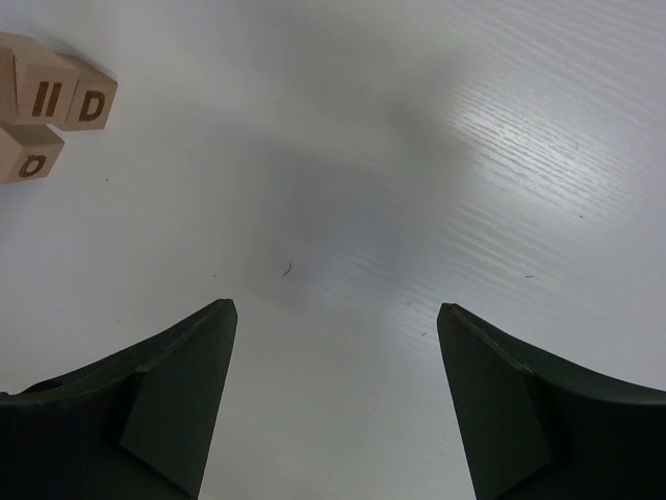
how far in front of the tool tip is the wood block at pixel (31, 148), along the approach 11.7 centimeters.
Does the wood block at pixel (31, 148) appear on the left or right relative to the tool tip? Left.
